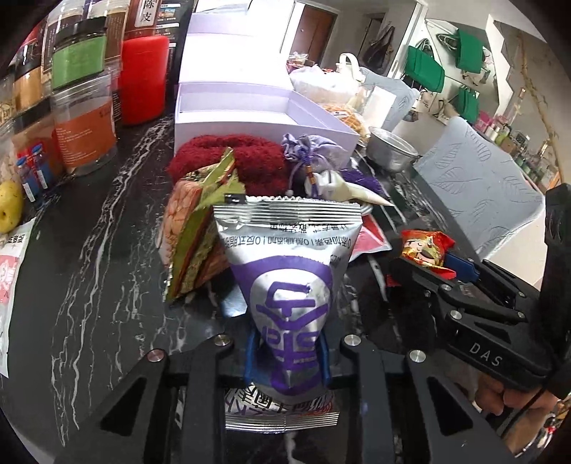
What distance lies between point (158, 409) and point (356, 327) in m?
0.132

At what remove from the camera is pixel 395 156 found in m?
0.297

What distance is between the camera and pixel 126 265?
0.410 ft

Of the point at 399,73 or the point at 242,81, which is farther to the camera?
the point at 399,73

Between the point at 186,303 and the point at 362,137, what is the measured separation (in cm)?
38.4

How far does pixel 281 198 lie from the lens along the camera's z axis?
3.53 inches

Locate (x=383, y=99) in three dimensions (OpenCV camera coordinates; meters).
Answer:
(0.212, -0.304, 0.362)

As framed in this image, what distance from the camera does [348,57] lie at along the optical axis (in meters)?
0.462

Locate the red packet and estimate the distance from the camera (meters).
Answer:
(425,246), 0.140 meters

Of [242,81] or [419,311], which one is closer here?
[419,311]

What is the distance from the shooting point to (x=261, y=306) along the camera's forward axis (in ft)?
0.248

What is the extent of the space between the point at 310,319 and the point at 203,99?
39.5 cm

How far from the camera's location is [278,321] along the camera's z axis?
2.85 inches

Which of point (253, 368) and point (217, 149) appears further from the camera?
point (217, 149)

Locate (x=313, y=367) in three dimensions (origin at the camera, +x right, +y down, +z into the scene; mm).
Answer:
(12, 50, 76)

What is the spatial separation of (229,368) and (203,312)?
0.064 metres

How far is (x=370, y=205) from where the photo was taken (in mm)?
206

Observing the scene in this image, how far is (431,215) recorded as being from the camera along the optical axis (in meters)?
0.286
